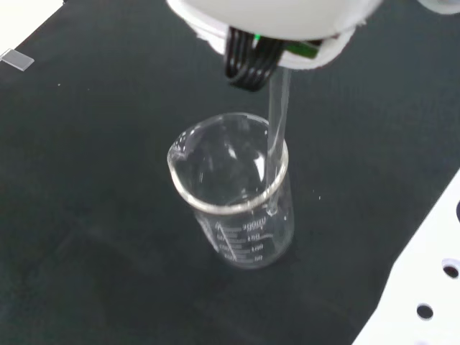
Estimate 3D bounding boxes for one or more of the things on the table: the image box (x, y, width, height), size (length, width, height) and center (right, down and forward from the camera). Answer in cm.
- clear glass beaker: [167, 113, 127, 155]; [6.7, 6.2, 9.8]; [0.6, 1.9, 29.1] cm

